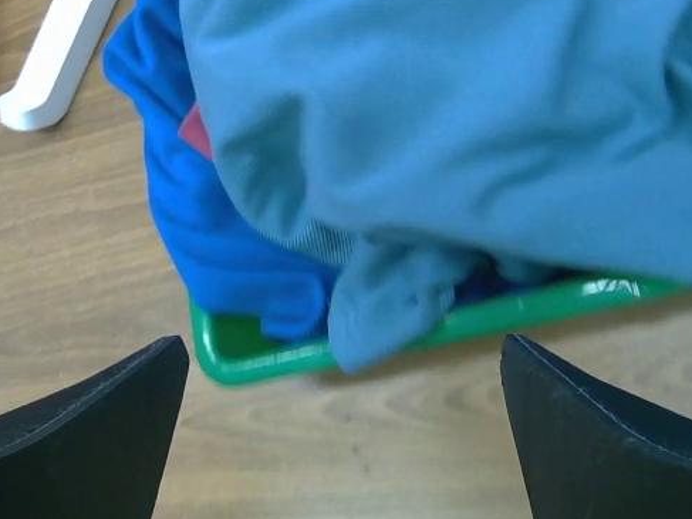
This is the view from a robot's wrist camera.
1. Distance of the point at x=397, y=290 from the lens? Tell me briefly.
The depth of the point at x=397, y=290 is 21.2 cm.
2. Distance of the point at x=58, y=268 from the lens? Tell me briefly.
The depth of the point at x=58, y=268 is 37.5 cm.
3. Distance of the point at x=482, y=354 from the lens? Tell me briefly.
The depth of the point at x=482, y=354 is 27.0 cm.
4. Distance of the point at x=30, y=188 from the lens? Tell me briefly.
The depth of the point at x=30, y=188 is 39.6 cm.
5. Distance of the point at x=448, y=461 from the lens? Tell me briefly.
The depth of the point at x=448, y=461 is 26.8 cm.
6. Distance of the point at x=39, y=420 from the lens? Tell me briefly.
The depth of the point at x=39, y=420 is 9.2 cm.
